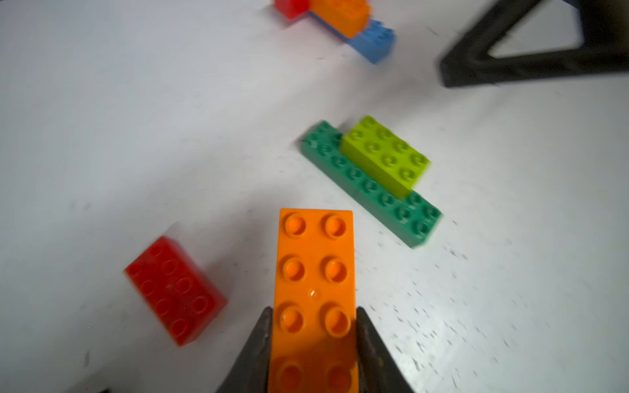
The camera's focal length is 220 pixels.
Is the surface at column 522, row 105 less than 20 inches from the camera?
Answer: yes
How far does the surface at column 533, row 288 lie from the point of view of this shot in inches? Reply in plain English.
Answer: Looking through the camera, the surface at column 533, row 288 is about 7.0 inches away.
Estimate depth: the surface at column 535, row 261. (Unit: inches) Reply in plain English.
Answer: The surface at column 535, row 261 is at a depth of 7.3 inches.
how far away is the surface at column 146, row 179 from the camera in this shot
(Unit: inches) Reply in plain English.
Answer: The range from the camera to the surface at column 146, row 179 is 7.7 inches.
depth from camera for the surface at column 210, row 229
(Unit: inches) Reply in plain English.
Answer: Along the camera's viewing axis, the surface at column 210, row 229 is 7.2 inches out.
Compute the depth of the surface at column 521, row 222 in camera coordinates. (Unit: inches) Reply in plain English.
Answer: Seen from the camera, the surface at column 521, row 222 lies at a depth of 7.8 inches.
